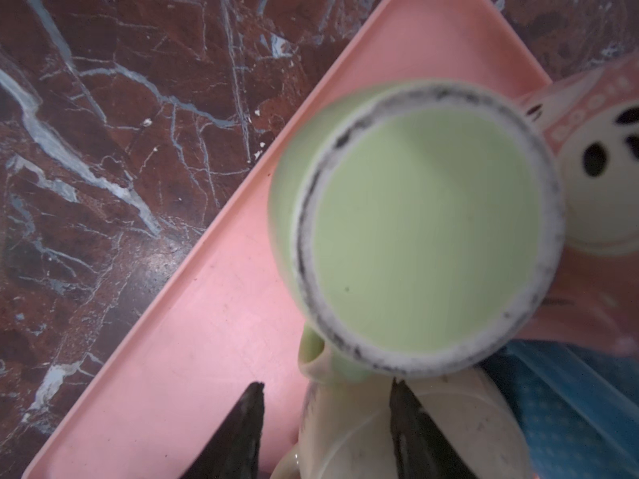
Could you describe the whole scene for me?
Several mugs are crowded together in a pink tray, seen from above, with something blue and dimpled among them. The tray rests on a dark reddish-brown surface with pale marble-like veins. Two dark gripper fingers poke in from the bottom edge.
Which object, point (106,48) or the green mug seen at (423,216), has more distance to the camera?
Point (106,48)
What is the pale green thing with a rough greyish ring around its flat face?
It's a mug turned upside down, showing its base.
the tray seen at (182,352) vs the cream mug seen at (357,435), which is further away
The tray
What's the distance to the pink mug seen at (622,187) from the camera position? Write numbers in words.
Six centimetres
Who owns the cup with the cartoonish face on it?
The photo can't tell me who it belongs to.
